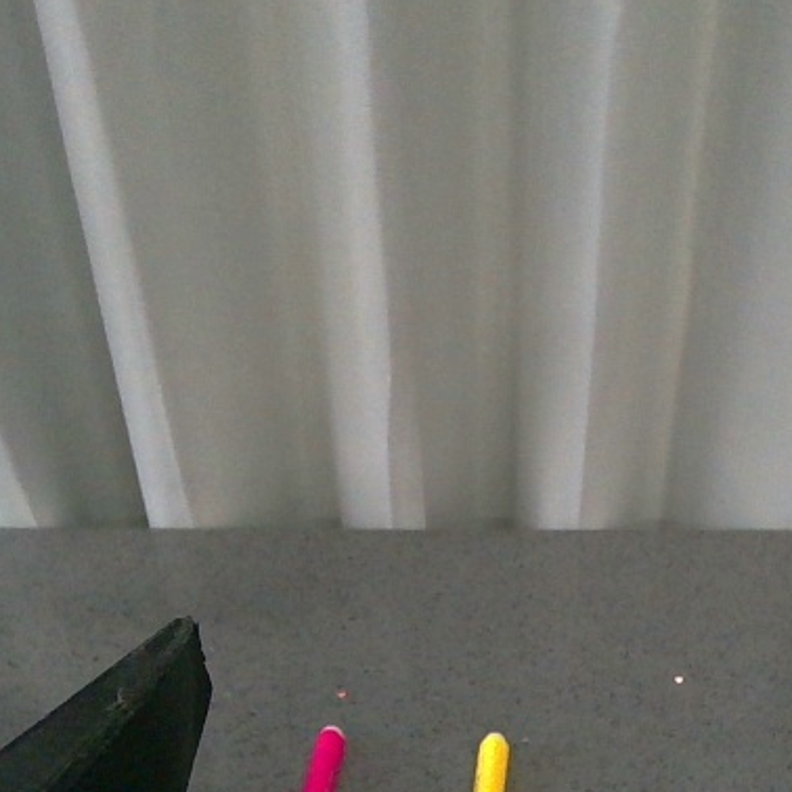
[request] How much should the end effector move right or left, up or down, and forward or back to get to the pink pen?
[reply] 82 millimeters to the left; 286 millimeters down; 227 millimeters forward.
